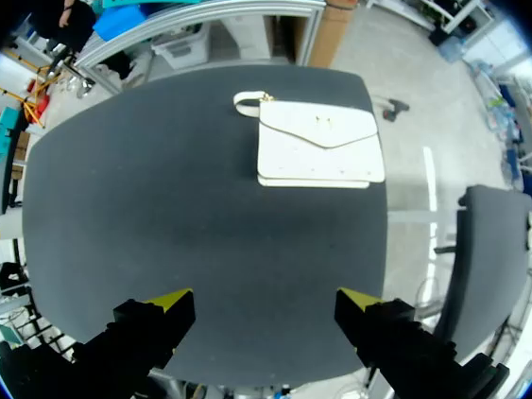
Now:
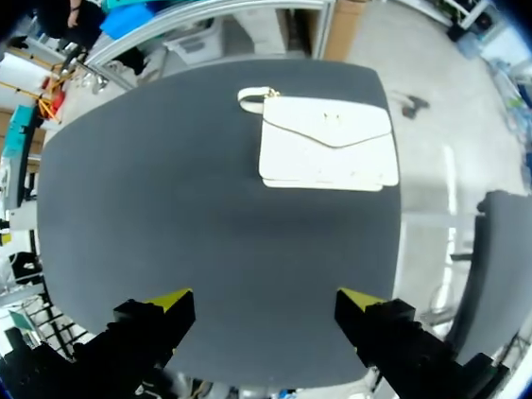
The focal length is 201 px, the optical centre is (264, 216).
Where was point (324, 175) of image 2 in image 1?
[318, 173]
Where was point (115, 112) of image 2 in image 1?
[107, 114]
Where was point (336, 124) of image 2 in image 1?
[327, 126]
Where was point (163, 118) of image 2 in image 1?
[156, 120]
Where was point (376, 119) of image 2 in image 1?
[363, 122]
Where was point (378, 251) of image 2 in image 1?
[368, 244]
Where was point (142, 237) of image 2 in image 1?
[136, 240]
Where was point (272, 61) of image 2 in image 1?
[260, 67]
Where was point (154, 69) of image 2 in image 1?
[140, 73]
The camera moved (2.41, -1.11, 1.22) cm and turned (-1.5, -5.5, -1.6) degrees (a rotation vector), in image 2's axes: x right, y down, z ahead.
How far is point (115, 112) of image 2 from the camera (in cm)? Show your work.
In image 1: (107, 114)
Lens distortion: too large to triangulate
Estimated depth ≈ 34.6 cm
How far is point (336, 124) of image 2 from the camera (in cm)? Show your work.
In image 1: (327, 126)
Lens distortion: too large to triangulate
Estimated depth ≈ 24.0 cm
